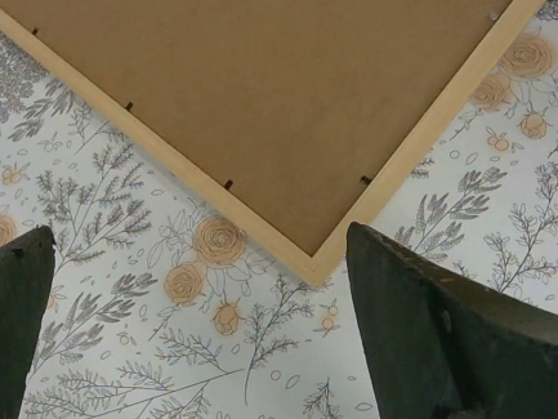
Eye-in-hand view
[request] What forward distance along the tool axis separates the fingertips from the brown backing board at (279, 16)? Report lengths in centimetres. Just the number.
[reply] 25.2
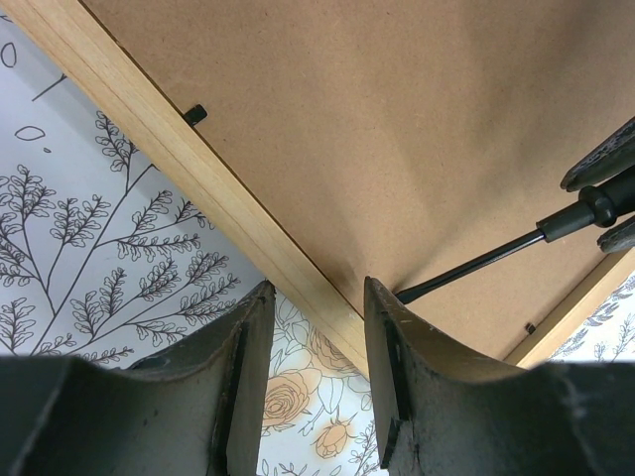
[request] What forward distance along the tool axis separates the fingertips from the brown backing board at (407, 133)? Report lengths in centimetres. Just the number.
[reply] 4.3
